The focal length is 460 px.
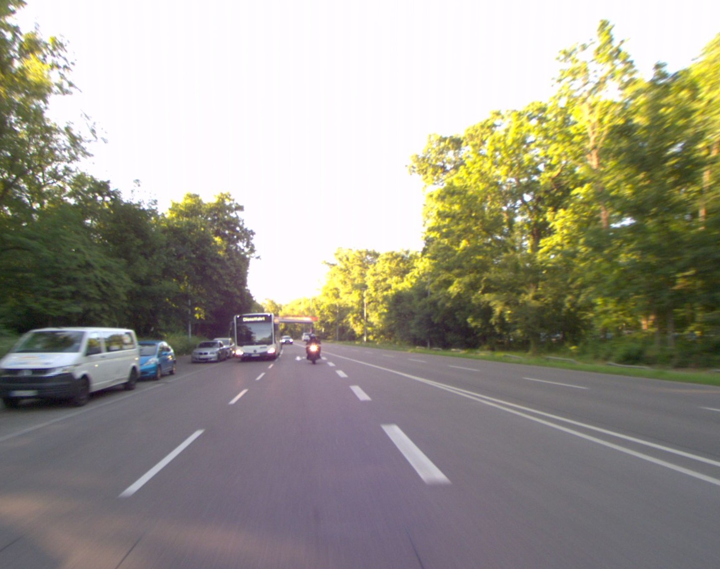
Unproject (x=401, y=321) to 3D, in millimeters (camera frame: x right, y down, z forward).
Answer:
(4342, 4404, 54362)

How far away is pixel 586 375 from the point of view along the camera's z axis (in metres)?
16.2

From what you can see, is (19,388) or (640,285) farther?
(640,285)

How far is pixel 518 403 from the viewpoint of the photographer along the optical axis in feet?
33.9

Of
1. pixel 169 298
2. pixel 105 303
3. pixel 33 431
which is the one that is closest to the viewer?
pixel 33 431

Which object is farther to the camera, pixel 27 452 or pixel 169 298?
pixel 169 298

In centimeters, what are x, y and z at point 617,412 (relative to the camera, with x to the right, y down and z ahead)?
(480, 247, 917)

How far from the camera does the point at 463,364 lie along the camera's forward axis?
872 inches

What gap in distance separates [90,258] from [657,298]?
25218 mm

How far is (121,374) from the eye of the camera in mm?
12743

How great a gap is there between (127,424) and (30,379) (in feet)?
9.87

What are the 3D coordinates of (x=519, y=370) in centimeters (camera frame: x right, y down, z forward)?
(601, 340, 1848)

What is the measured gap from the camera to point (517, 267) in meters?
35.0

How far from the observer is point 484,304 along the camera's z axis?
3415 cm

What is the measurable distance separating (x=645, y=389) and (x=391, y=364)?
38.2 ft

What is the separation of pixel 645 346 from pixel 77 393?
70.7 feet

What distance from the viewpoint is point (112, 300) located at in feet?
71.1

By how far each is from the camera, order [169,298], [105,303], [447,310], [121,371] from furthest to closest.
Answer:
[447,310]
[169,298]
[105,303]
[121,371]

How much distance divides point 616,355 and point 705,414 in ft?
44.4

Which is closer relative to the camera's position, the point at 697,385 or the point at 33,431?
the point at 33,431

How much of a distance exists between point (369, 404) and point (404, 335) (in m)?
43.0

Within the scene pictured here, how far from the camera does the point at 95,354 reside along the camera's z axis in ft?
35.2

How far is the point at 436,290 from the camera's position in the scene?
39.9 m
